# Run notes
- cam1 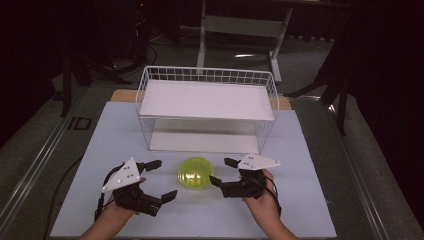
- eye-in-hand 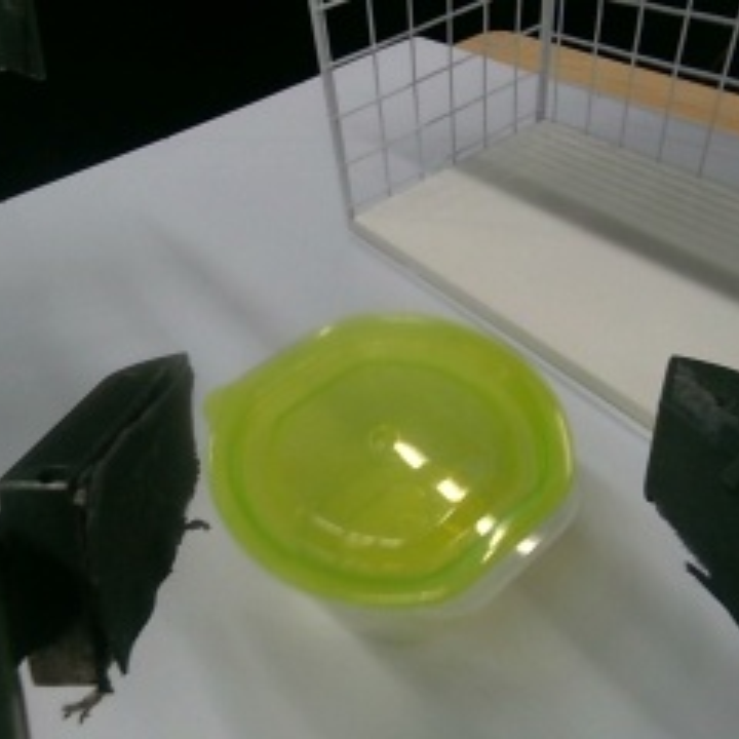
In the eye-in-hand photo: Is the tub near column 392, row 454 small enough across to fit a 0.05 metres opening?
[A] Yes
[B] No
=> [B] No
